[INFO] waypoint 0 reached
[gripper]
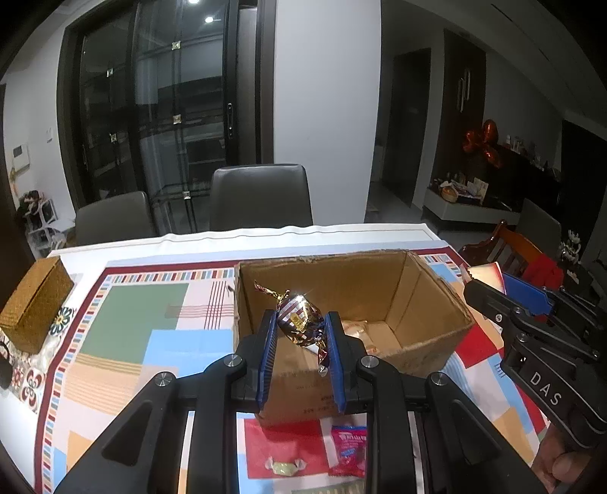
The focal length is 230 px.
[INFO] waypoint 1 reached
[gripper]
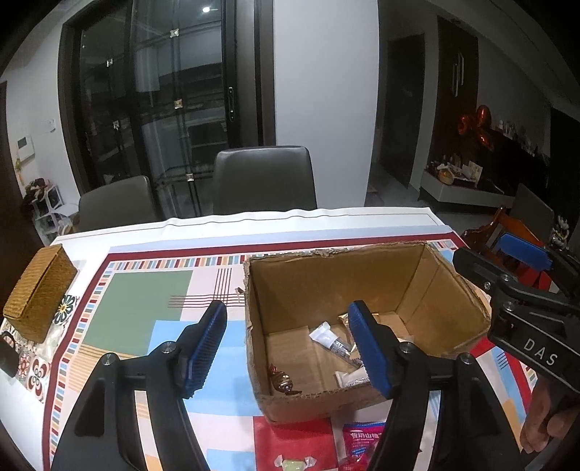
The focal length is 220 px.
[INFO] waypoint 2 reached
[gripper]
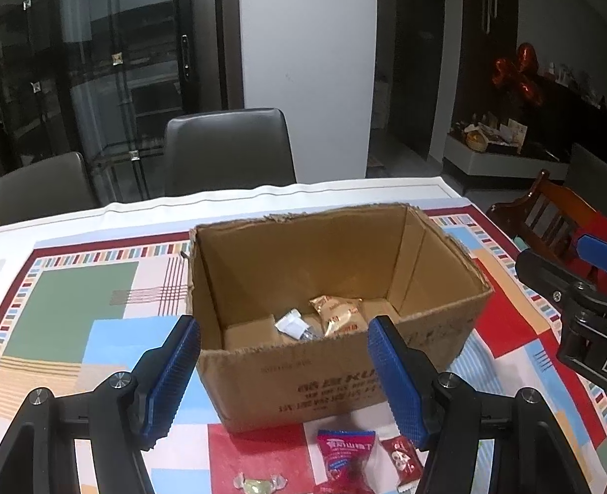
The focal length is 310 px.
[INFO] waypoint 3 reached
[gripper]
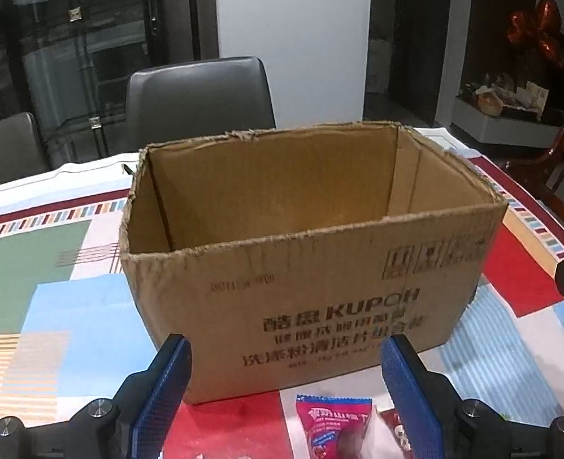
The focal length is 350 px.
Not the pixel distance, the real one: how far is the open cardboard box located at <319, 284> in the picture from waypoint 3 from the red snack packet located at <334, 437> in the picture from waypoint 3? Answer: 0.104 m
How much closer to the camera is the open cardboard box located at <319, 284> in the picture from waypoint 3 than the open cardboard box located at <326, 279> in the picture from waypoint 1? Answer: 0.075 m
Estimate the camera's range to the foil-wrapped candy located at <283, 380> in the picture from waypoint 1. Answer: 0.244 m
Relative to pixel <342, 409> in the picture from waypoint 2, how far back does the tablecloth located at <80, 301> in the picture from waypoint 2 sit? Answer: 0.106 m
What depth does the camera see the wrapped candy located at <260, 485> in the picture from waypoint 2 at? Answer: 0.207 m
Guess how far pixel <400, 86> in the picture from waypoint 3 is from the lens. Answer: 3.116 m
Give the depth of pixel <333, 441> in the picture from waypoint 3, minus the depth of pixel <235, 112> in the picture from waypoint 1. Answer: -0.909 m
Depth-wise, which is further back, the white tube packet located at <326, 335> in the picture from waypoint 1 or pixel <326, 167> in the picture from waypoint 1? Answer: pixel <326, 167> in the picture from waypoint 1
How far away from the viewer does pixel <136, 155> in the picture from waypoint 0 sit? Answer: 1.117 m
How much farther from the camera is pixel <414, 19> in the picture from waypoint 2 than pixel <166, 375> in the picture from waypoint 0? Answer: 2.280 m
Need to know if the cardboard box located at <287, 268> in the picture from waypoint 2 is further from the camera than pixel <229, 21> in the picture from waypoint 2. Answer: nope
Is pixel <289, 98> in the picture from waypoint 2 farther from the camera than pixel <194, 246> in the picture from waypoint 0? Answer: yep
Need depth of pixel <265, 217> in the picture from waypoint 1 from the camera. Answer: 0.575 m
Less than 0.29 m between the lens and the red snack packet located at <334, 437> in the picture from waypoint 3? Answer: yep
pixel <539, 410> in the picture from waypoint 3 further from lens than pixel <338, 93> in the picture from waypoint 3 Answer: nope
